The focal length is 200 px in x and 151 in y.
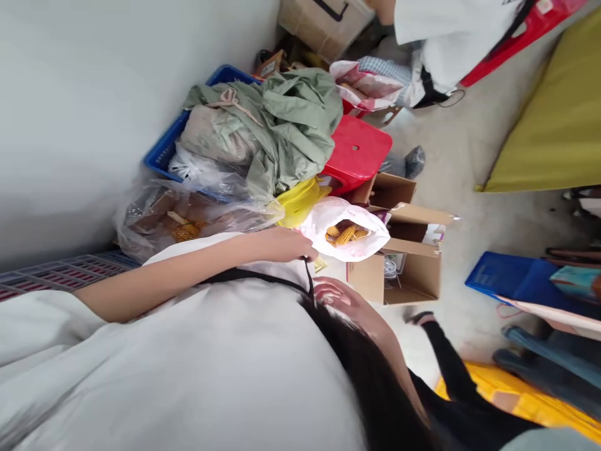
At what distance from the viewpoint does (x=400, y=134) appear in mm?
1521

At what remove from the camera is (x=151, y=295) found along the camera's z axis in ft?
0.594

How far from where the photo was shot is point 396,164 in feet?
4.391

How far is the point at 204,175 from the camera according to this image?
29.81 inches

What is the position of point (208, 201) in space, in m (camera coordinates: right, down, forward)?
(-0.408, -0.143, 0.827)

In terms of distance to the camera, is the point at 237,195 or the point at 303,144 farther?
the point at 237,195

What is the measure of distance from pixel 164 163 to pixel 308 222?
74.1cm

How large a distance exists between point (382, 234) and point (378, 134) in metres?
0.587

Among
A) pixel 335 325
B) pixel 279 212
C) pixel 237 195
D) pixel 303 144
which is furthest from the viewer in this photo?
pixel 279 212

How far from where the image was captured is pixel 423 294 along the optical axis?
1244 millimetres

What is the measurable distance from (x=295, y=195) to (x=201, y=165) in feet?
1.383

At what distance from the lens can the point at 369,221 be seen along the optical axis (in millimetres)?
903

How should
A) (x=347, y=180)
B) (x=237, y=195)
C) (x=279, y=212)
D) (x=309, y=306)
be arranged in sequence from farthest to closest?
1. (x=347, y=180)
2. (x=279, y=212)
3. (x=237, y=195)
4. (x=309, y=306)

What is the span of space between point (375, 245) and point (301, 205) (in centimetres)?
41.4

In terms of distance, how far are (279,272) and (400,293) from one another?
1.273 meters

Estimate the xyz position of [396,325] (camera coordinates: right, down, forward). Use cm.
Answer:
(77.0, 108.4, 171.6)

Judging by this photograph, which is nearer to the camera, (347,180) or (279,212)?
(279,212)

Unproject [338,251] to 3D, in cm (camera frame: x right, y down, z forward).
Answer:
(16.2, 14.9, 89.0)

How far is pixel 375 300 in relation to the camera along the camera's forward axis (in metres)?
1.188

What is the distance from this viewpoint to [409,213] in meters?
1.230

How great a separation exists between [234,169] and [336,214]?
51.6 cm

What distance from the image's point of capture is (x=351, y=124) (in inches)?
33.31

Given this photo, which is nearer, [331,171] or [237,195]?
[237,195]
